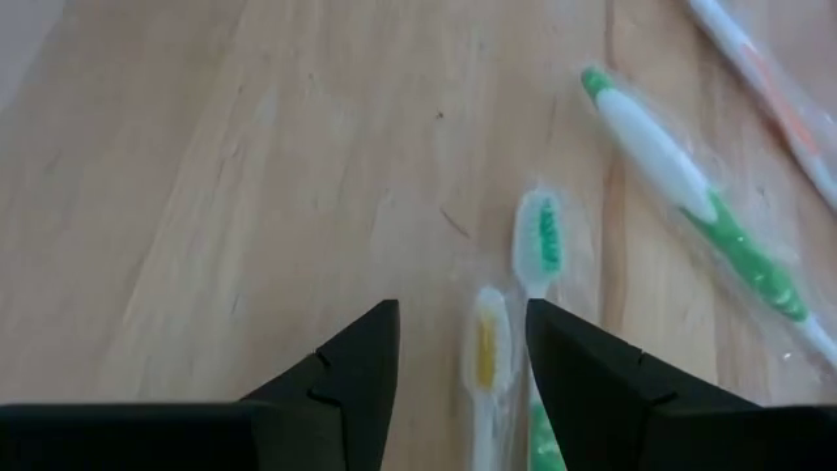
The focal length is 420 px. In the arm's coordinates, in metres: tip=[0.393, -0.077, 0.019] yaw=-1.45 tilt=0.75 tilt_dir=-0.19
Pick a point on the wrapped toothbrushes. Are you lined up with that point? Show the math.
Wrapped toothbrushes: pixel (543, 242)
Going straight down, the gripper lands at: (439, 324)
Offset right in the picture ≈ 0.036 m
Offset up in the picture ≈ 0.028 m
Picture right, in the arm's axes = (cos(yaw), sin(yaw)) = (cos(-1.45), sin(-1.45)) = (0.121, -0.993)
Picture up, in the arm's axes = (-sin(yaw), cos(yaw)) = (0.993, 0.121)
Move = offset right × picture right + offset up × picture up = 0.036 × (0.121, -0.993) + 0.028 × (0.993, 0.121) = (0.032, -0.032) m
Goal = tip + move = (0.393, -0.077) + (0.032, -0.032) = (0.425, -0.109) m
Distance to move = √(0.032² + (-0.032)²) = 0.045 m
Lined up (within 0.02 m)? 0.045 ≥ 0.02, so no
